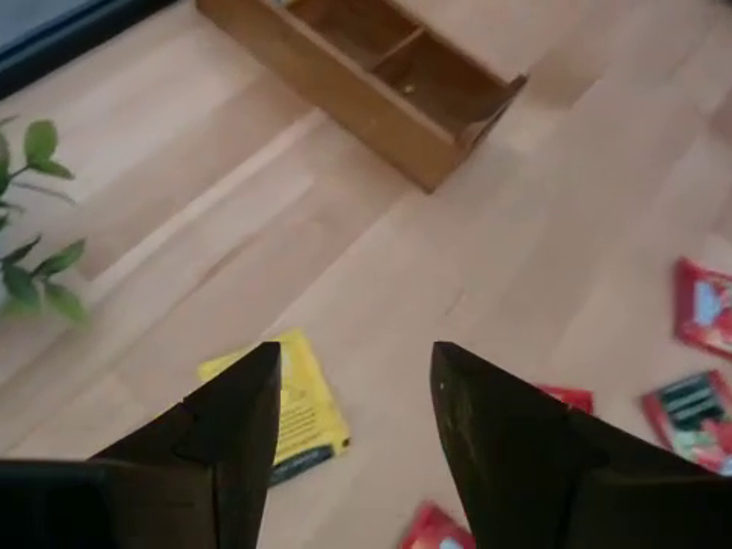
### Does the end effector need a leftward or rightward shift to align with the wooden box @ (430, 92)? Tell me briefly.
For the wooden box, it's right.

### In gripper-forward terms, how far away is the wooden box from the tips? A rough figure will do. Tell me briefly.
301 mm along the approach axis.

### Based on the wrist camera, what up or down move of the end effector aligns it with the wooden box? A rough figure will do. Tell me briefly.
Looks like 62 mm up.

